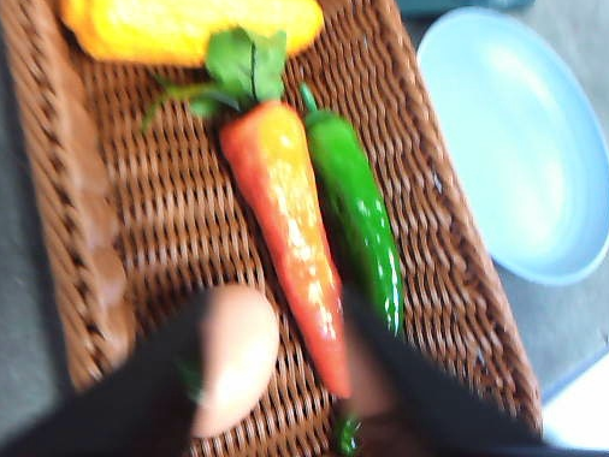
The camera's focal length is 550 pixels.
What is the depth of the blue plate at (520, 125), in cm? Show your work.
Actual size ≈ 20.8 cm
Edge pixels: (477, 8), (576, 281)
Apparent size = √((576 − 477)² + (281 − 8)²) = 290 px
Depth = focal length × actual size ÷ apparent size = 550 × 20.8 ÷ 290 = 39.4 cm
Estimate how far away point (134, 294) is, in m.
0.235
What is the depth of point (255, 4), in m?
0.260
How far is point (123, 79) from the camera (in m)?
0.263
